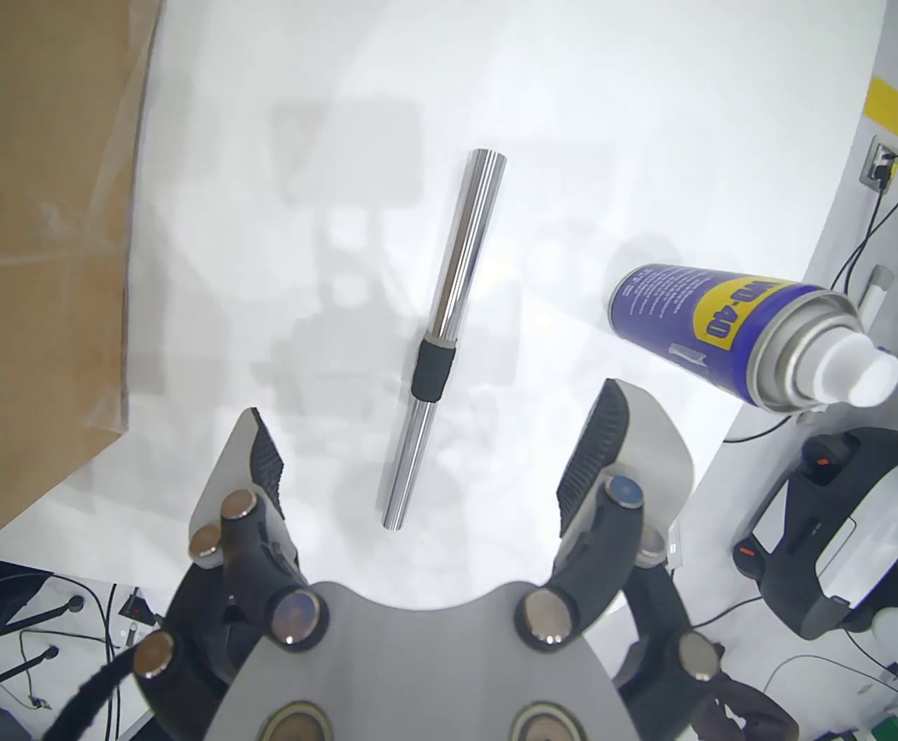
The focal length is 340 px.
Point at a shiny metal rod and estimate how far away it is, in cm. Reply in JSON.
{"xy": [487, 165], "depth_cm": 15.3}
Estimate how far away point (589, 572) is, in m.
0.07
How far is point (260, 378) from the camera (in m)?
0.20
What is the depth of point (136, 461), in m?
0.21
